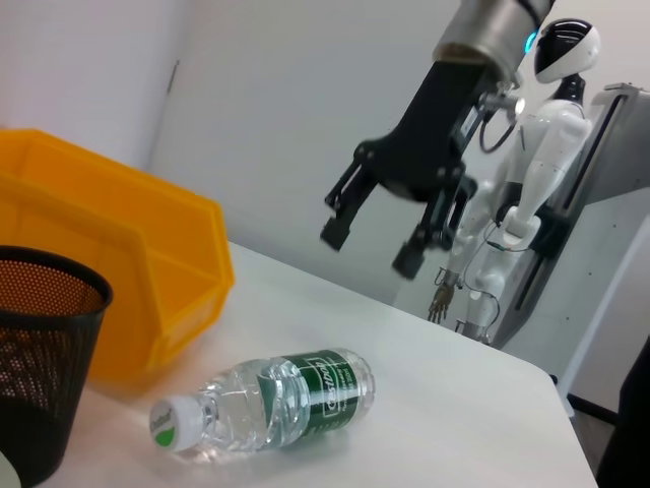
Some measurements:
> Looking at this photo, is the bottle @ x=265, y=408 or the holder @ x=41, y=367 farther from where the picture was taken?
Of the bottle @ x=265, y=408 and the holder @ x=41, y=367, the more distant from the viewpoint is the bottle.
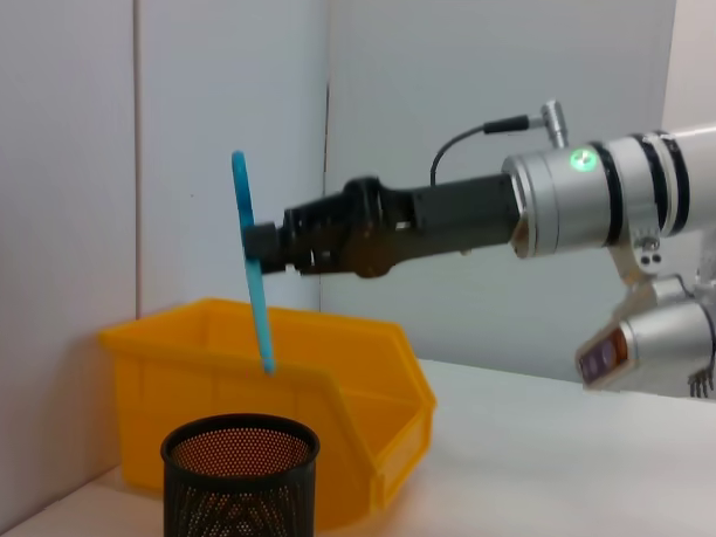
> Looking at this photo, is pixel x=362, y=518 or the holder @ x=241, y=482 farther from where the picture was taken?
Of pixel x=362, y=518 and the holder @ x=241, y=482, the more distant from the viewpoint is pixel x=362, y=518.
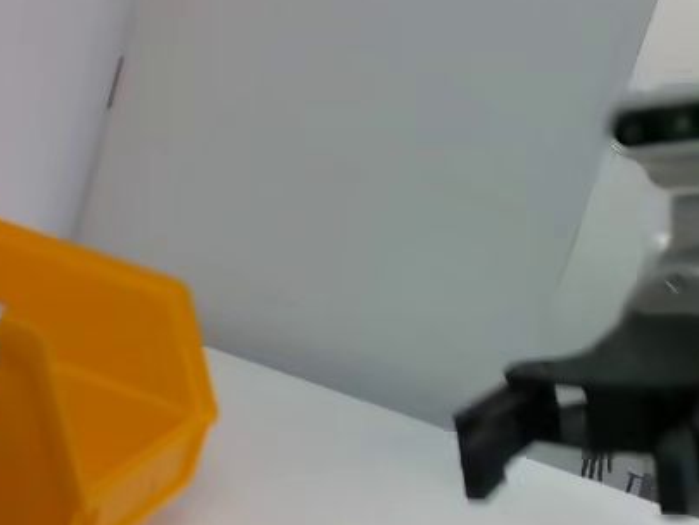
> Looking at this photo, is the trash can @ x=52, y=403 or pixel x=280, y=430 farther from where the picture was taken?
Of the trash can @ x=52, y=403 and pixel x=280, y=430, the more distant from the viewpoint is pixel x=280, y=430.
